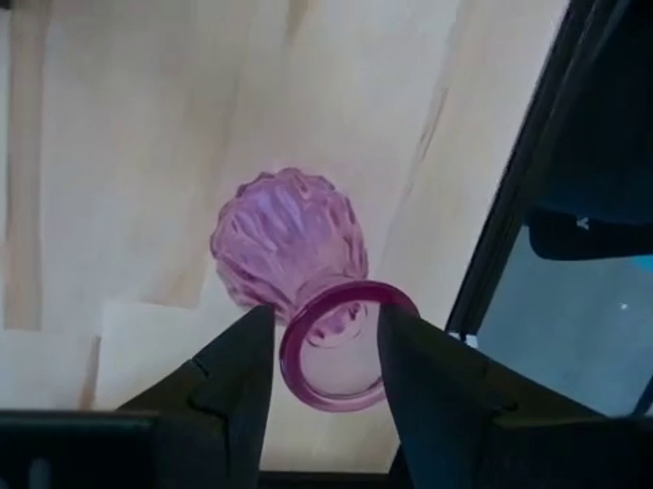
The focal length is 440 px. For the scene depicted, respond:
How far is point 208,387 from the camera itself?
0.203ft

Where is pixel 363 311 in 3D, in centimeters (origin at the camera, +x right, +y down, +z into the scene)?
(0.9, 1.7, 11.4)

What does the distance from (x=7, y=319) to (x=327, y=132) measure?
0.569ft

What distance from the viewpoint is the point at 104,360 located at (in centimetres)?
21.4

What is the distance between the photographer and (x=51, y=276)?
0.193 metres

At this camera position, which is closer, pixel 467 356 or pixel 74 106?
pixel 467 356

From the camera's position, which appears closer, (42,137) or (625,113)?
(42,137)

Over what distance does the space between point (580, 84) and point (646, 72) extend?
0.048 metres

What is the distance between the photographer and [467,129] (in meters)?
0.218

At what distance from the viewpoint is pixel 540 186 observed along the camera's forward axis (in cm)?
24.1

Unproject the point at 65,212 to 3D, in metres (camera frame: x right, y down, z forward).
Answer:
(-0.115, -0.014, 0.185)

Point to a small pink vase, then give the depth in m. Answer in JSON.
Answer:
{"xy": [293, 251], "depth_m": 0.143}

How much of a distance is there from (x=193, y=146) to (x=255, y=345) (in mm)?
134

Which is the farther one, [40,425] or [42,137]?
[42,137]

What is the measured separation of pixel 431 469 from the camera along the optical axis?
7.8 cm

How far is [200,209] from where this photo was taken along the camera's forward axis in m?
0.199

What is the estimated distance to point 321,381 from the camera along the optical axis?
11.6 centimetres

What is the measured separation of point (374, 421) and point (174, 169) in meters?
0.192
